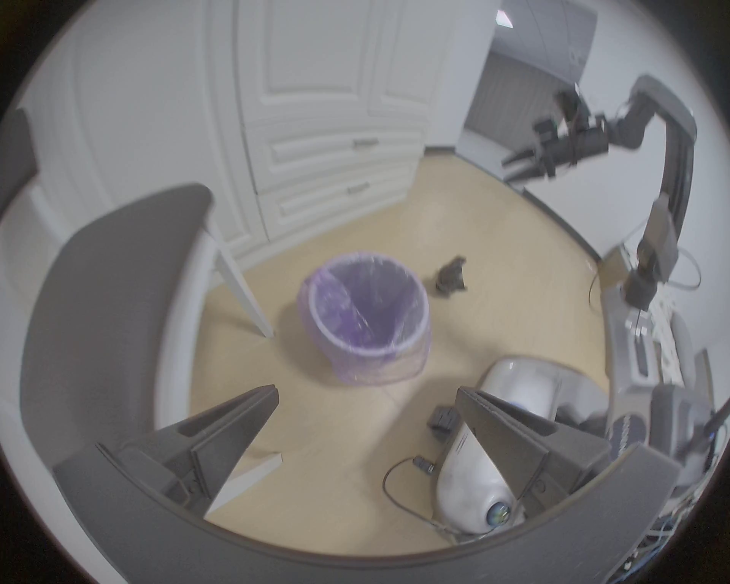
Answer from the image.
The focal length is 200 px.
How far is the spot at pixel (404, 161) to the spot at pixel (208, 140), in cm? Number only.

77.8

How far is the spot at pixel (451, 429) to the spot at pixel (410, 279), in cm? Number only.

33.5

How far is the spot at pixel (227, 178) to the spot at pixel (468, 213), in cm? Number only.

125.5

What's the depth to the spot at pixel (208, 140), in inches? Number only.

11.4

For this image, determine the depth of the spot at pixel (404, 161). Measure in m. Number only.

0.793

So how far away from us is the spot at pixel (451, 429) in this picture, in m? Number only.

0.343

